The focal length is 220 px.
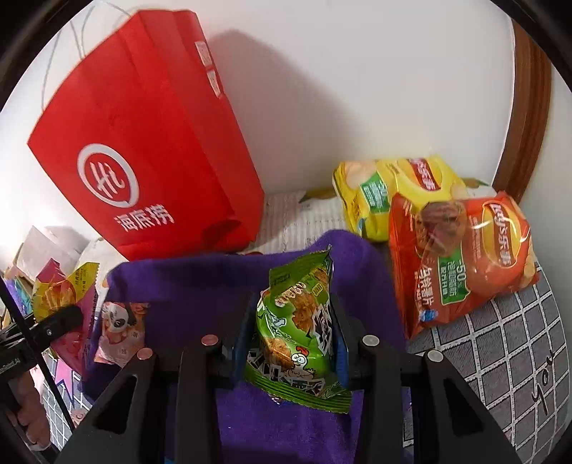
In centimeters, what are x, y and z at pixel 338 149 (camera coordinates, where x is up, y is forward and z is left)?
(12.8, 27.8, -6.6)

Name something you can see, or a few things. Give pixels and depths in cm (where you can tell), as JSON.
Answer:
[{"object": "orange chip bag", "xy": [465, 257], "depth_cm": 14.1}, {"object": "grey checked cover", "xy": [501, 343]}, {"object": "yellow chip bag", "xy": [397, 189], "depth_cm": 20.0}, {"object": "green snack packet", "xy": [297, 328], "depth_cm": 8.4}, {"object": "small pink panda packet", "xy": [120, 325], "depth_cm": 17.4}]

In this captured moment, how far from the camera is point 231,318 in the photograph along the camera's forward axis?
0.303 ft

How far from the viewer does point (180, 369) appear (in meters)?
0.059

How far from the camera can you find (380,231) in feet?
0.668

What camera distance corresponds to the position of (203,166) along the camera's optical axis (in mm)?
162

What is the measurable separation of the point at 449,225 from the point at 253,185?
22.6cm

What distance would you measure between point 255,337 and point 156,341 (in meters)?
0.184

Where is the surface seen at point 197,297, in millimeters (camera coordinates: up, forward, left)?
(-60, 223, 102)

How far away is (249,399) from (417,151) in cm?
37.5

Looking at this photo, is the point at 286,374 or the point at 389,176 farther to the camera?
the point at 389,176

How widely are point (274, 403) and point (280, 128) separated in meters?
0.299

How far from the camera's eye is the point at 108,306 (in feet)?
0.605

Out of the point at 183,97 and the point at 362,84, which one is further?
the point at 362,84

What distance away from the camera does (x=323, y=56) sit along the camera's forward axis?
0.590ft

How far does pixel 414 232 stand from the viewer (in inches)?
6.32

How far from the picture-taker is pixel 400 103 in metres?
0.220

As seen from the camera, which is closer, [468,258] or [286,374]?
[286,374]
